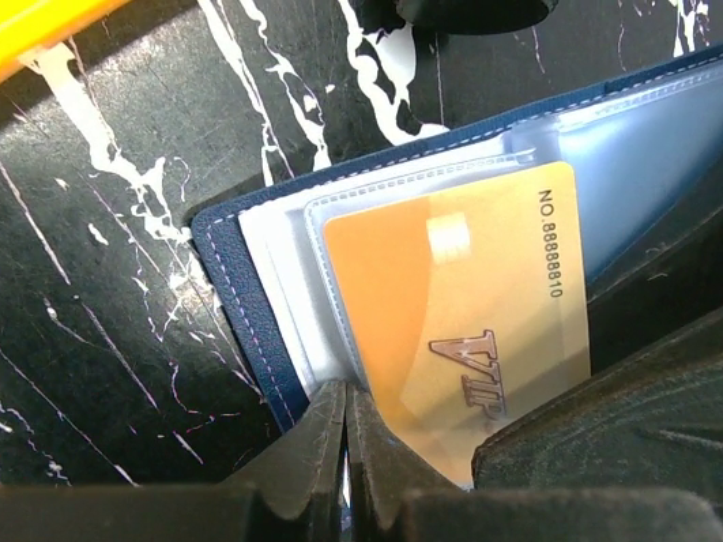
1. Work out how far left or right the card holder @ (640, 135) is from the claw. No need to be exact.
Probably 0.07 m to the right.
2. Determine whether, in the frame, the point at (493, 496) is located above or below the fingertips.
In the frame, the point at (493, 496) is below the fingertips.
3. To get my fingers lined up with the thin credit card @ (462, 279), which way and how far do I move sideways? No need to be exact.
0.03 m to the right, approximately.
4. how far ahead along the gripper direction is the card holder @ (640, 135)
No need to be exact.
About 0.03 m along the axis.
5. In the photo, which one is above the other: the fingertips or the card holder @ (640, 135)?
In the photo, the card holder @ (640, 135) is above the fingertips.
